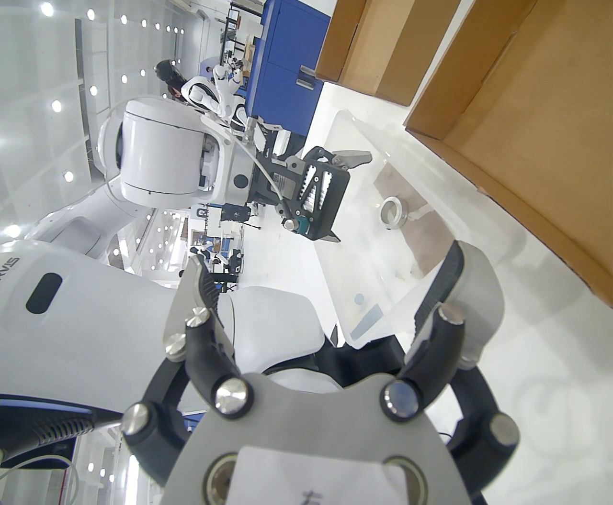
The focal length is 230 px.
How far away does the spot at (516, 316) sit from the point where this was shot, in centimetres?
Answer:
Roughly 21.3 cm.
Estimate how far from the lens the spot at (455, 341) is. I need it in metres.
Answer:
Roughly 0.068 m.
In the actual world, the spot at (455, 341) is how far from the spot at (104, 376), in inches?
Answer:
Roughly 16.4 in.
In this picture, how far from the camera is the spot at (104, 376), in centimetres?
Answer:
Roughly 27.9 cm.
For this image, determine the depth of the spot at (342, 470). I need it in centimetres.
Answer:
Roughly 4.5 cm.
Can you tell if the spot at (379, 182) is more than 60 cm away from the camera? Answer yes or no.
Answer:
No.
